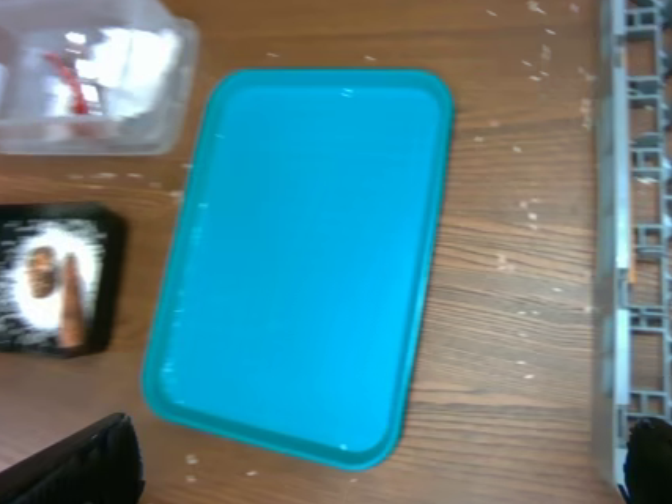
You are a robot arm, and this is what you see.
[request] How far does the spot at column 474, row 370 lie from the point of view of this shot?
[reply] Close to 47.0 centimeters.
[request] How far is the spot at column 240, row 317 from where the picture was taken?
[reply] I'd say 57.5 centimeters.
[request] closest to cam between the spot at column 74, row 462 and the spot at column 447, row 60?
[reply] Looks like the spot at column 74, row 462.
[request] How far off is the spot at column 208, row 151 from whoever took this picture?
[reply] It's 63.3 centimeters away.
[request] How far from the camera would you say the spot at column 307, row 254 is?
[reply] 55.9 centimeters.
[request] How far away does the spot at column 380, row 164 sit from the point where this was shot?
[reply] That's 54.8 centimeters.
